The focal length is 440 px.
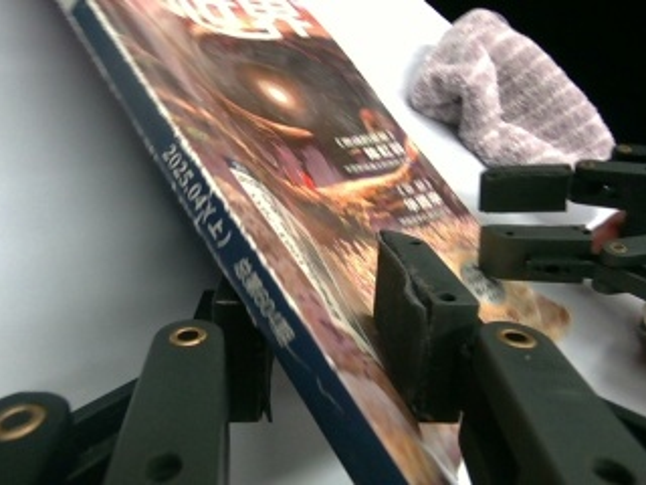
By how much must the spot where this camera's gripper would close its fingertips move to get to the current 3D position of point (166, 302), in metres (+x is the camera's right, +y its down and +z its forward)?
(-0.046, 0.010, 0.014)

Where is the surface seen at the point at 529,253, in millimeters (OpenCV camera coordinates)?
(83, 4, 184)

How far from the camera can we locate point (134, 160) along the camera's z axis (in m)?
0.155

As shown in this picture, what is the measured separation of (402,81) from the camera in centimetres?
31.9

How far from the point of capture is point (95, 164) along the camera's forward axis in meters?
0.146

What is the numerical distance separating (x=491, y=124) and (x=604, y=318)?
130mm

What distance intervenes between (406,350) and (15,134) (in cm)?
14.3

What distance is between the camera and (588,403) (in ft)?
0.196

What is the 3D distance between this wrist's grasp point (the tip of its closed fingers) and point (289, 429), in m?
0.046

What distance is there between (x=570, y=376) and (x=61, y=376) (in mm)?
107

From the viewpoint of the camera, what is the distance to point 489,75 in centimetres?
28.3

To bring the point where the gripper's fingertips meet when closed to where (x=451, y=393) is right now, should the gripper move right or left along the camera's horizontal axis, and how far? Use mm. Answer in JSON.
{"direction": "right", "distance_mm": 24}

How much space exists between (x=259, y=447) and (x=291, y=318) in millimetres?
57

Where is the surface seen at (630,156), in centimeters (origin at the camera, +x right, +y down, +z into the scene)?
(14.6, -4.1, 22.2)

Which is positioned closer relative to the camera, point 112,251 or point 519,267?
point 112,251

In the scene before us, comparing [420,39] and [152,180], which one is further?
[420,39]

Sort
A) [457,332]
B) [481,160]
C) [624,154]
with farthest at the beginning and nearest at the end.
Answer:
[481,160] → [624,154] → [457,332]

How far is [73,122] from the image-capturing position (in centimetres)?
15.3

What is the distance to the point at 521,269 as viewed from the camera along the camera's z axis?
0.189m

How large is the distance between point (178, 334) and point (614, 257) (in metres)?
0.162

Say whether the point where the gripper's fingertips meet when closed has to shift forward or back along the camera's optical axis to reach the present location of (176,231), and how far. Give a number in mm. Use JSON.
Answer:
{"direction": "forward", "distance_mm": 32}

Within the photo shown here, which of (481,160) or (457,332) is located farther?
(481,160)

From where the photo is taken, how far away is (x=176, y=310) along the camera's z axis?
128 mm

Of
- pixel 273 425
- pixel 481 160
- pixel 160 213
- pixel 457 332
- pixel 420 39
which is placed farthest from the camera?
pixel 420 39

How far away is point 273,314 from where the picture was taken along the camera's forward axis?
0.078 metres

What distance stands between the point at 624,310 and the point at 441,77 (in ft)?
0.568

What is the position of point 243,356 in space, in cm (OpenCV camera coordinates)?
(-1.5, 2.1, 8.1)
